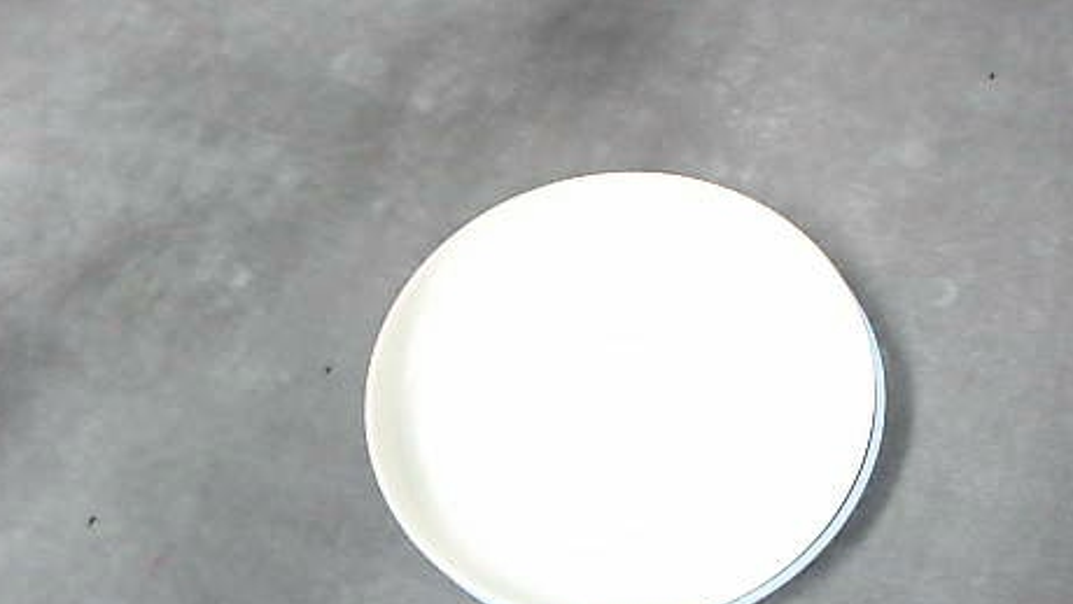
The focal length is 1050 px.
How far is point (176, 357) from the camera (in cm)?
50.6
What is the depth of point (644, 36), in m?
0.559
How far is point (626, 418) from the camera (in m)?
0.440
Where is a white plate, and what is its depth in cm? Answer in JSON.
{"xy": [628, 378], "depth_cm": 45.0}
